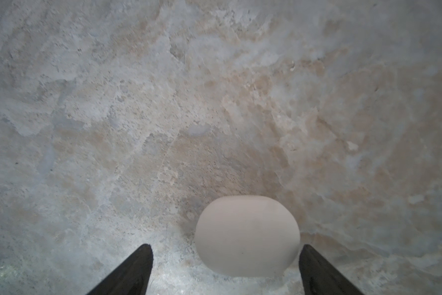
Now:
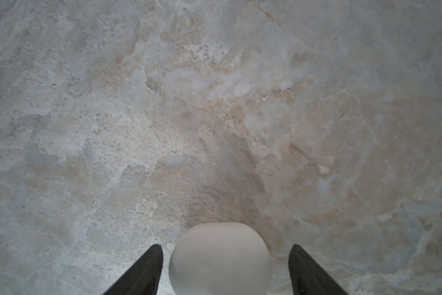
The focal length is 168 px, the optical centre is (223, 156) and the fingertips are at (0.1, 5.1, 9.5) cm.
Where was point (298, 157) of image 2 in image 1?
[326, 132]
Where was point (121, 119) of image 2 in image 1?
[144, 87]
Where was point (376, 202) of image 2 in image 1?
[407, 183]
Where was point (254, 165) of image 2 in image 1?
[278, 138]
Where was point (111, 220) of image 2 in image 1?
[133, 187]
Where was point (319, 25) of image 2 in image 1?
out of view
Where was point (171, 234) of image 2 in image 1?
[192, 203]
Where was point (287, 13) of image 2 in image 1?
out of view
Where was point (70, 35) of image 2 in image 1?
out of view
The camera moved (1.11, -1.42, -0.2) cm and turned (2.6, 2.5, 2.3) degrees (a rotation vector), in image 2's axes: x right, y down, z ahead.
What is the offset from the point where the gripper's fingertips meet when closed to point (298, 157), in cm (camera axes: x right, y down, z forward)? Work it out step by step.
In image 1: (326, 132)
Lens distortion: small, but non-square pixels can throw off triangulation
Estimated depth ≈ 12.6 cm
Right of the camera = (x − centre x) × depth ÷ focal length = (298 − 223) × 12.6 ÷ 168 = 5.6 cm
Down from the camera = (y − centre y) × depth ÷ focal length = (157 − 156) × 12.6 ÷ 168 = 0.1 cm
Offset = (right, down, depth) − fingertips = (5.6, 0.1, 12.6) − (0.1, 5.1, 9.5) = (5.5, -5.0, 3.1) cm
If I closed now, would that point be between the fingertips? no
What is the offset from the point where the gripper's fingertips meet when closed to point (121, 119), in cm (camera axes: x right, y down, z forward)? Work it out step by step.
In image 1: (144, 87)
Lens distortion: small
Without the rotation = (144, 87) rotated by (-2.6, -2.5, -2.3) degrees = (134, 98)
Shift in y = 98 − 119 = -21 px
Pixels from centre = 98 − 156 = -58 px
Depth = (focal length × move down − pixels from centre × move ahead) ÷ shift = (168 × (-1.42) − (-58) × (-0.2)) ÷ (-21) = (-238.56 − 11.6) ÷ (-21) = -250.16 ÷ (-21) = 11.9 cm
Right of the camera = (x − centre x) × depth ÷ focal length = (121 − 223) × 11.9 ÷ 168 = -7.2 cm
Down from the camera = (y − centre y) × depth ÷ focal length = (119 − 156) × 11.9 ÷ 168 = -2.6 cm
Offset = (right, down, depth) − fingertips = (-7.2, -2.6, 11.9) − (0.1, 5.1, 9.5) = (-7.3, -7.7, 2.4) cm
If I closed now, would that point be between the fingertips? no
